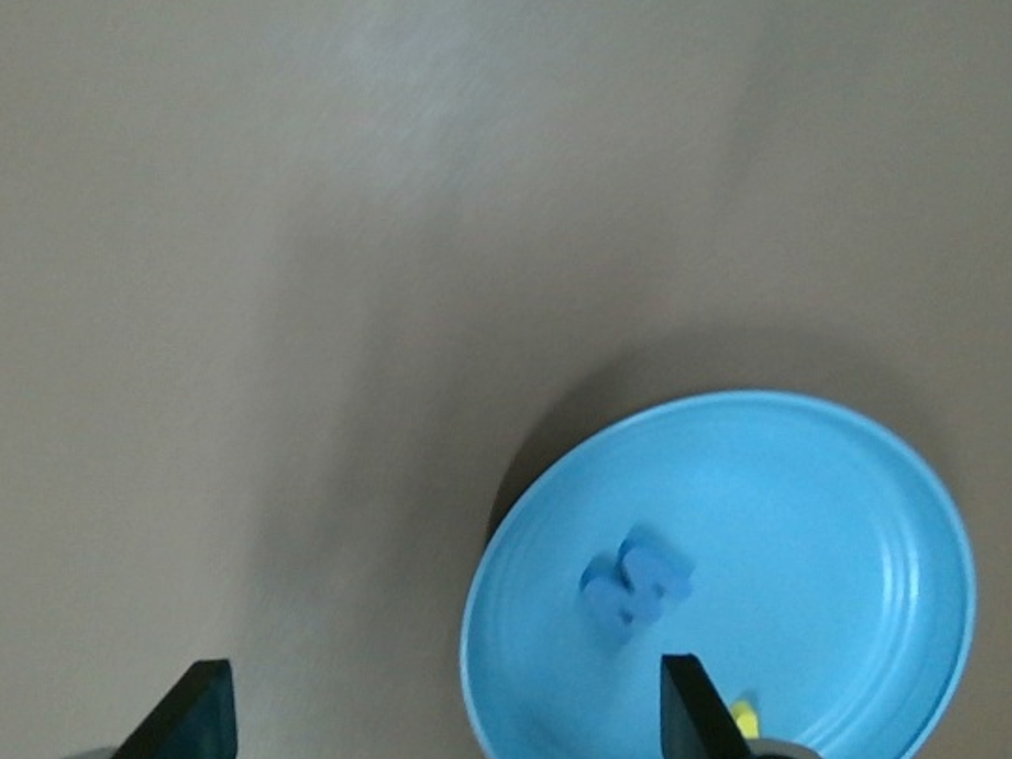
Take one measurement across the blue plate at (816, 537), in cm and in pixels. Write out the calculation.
Actual span ≈ 19.3 cm
Opposite edges: (463, 665), (969, 555)
Span in the image = √((969 − 463)² + (665 − 555)²) = 518 px
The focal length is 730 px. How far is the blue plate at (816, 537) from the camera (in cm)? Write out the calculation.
Distance from the camera = focal length × actual span / span in the image = 730 × 19.3 / 518 = 27.2 cm
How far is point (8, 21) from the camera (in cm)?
22.7
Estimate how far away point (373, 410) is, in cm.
26.7
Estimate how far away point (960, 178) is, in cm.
26.0
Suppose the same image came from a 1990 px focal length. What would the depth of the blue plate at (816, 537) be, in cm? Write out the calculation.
Distance from the camera = focal length × actual span / span in the image = 1990 × 19.3 / 518 = 74.1 cm
